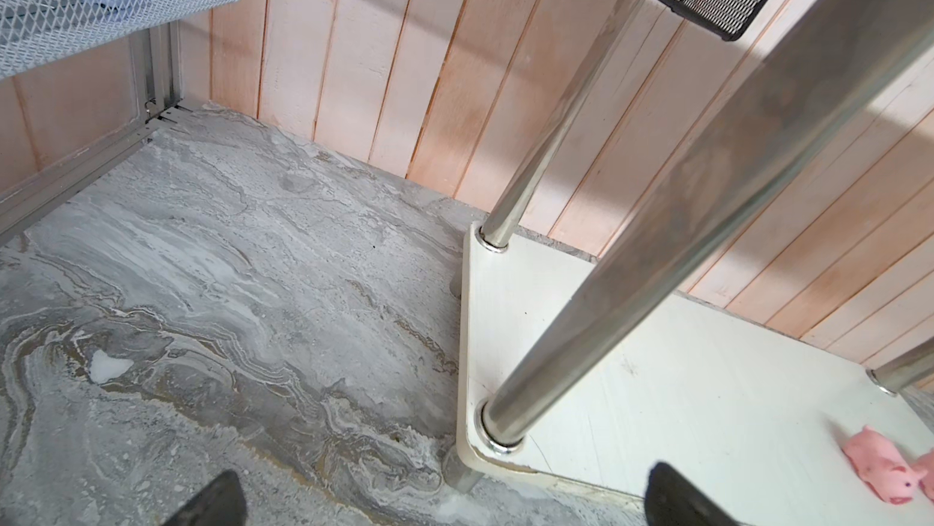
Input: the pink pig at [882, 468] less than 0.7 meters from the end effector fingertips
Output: yes
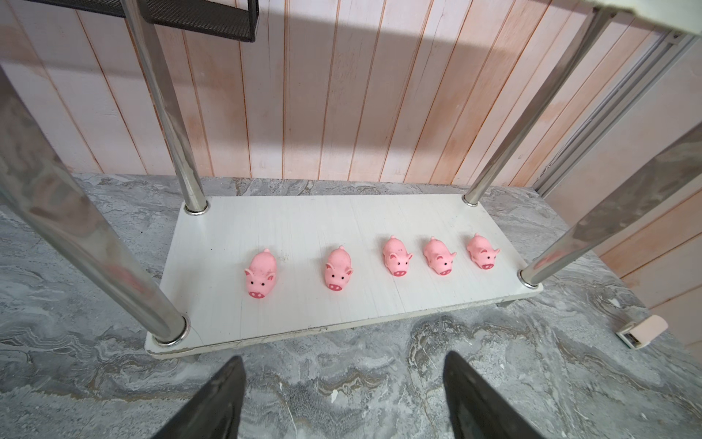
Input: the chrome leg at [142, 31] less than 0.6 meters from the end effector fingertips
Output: yes
